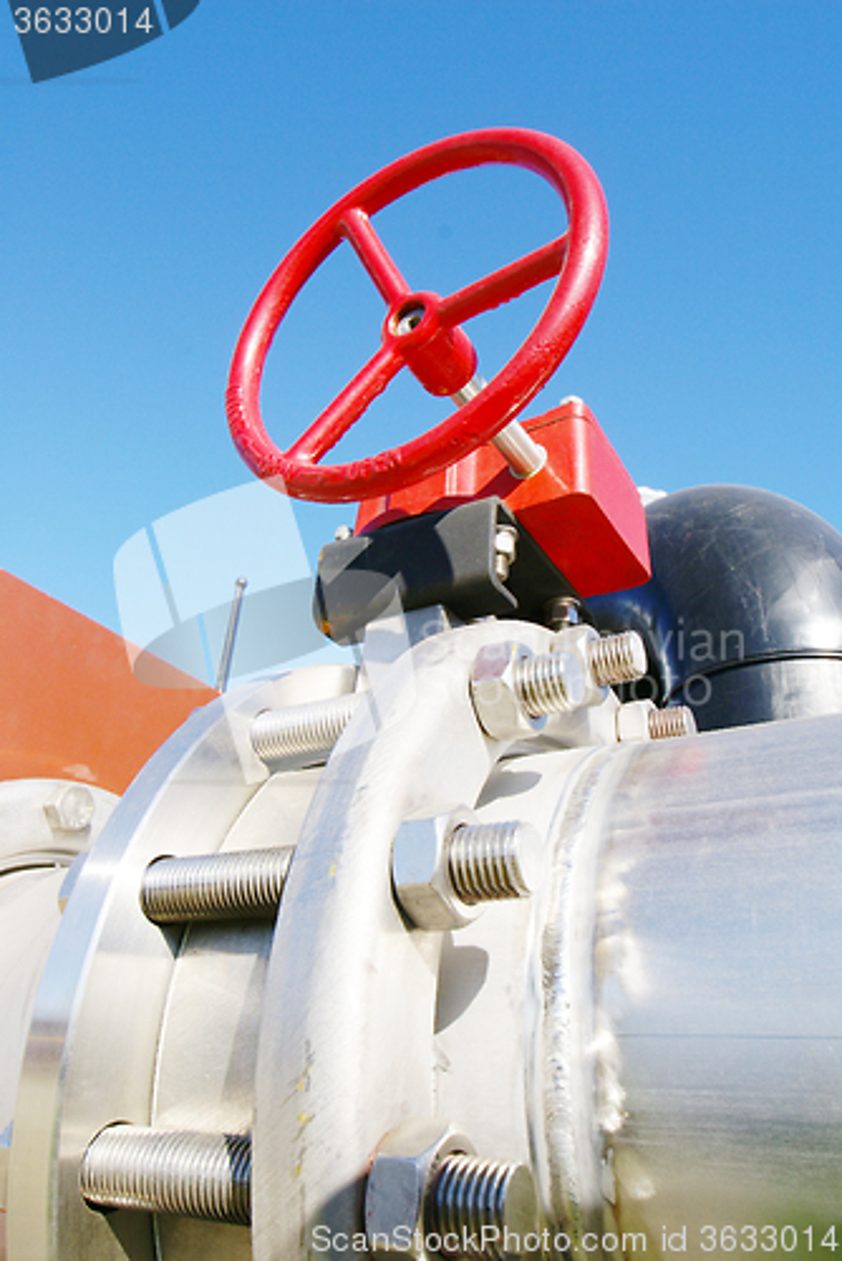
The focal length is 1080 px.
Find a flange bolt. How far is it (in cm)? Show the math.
Pixel: (170, 1173)
Edges: (81, 1163), (250, 1181)
Apparent size = sqrt((250 - 81)**2 + (1181 - 1163)**2) = 170 px
Real size ~ 7.5 cm
Distance from the camera = focal length * real size / apparent size = 1080 * 7.5 / 170 = 47.6 cm
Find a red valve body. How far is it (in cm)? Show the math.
Pixel: (548, 500)
Edges: (364, 500), (644, 518)
Apparent size = sqrt((644 - 364)**2 + (518 - 500)**2) = 281 px
Real size ~ 20.8 cm
Distance from the camera = focal length * real size / apparent size = 1080 * 20.8 / 281 = 79.9 cm
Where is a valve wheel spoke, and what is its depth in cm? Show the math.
Pixel: (505, 283)
Edges: (442, 319), (568, 243)
Apparent size = sqrt((568 - 442)**2 + (319 - 243)**2) = 147 px
Real size ~ 9.6 cm
Distance from the camera = focal length * real size / apparent size = 1080 * 9.6 / 147 = 70.5 cm
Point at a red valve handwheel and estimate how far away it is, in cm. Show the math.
Pixel: (424, 321)
Edges: (263, 477), (586, 165)
Apparent size = sqrt((586 - 263)**2 + (477 - 165)**2) = 449 px
Real size ~ 28.9 cm
Distance from the camera = focal length * real size / apparent size = 1080 * 28.9 / 449 = 69.5 cm
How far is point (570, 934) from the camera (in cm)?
46.8
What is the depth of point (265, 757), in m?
0.641
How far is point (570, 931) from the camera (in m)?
0.469
